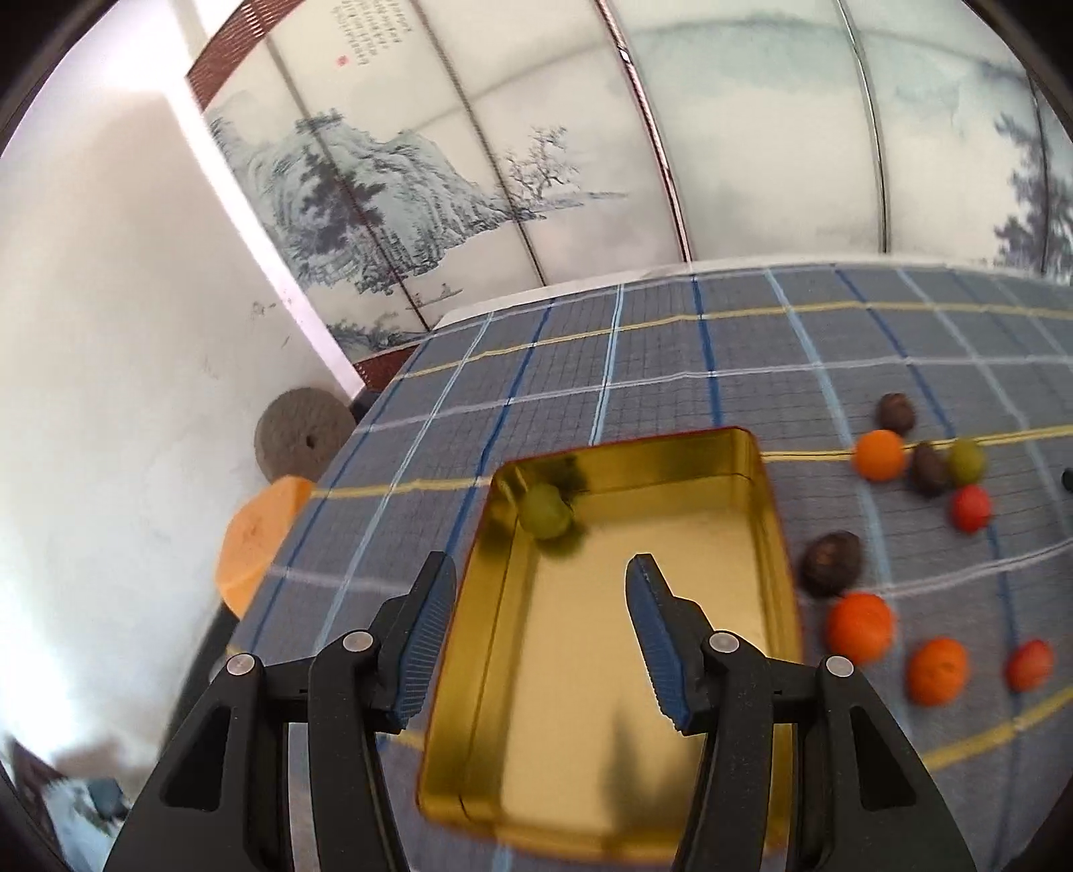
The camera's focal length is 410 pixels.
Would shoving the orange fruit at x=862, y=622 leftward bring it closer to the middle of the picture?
yes
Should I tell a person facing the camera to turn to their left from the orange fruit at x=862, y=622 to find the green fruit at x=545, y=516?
no
